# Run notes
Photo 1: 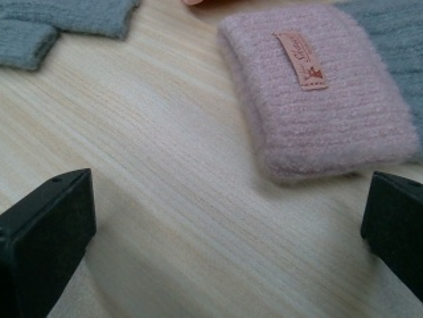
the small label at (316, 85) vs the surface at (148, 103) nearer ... the small label at (316, 85)
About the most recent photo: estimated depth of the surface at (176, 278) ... 9cm
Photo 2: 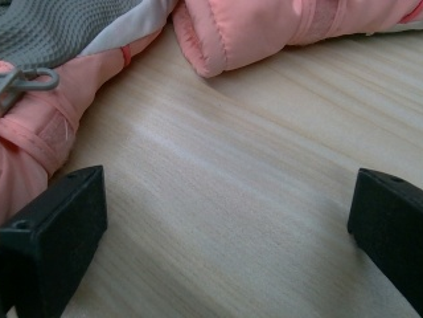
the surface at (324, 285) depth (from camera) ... 9cm
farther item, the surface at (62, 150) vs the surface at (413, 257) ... the surface at (62, 150)
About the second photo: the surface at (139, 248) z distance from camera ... 10cm
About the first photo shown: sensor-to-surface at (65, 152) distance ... 11cm
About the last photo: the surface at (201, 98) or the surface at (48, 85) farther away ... the surface at (201, 98)
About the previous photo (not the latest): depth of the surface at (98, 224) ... 10cm
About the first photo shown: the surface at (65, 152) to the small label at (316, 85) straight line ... 10cm
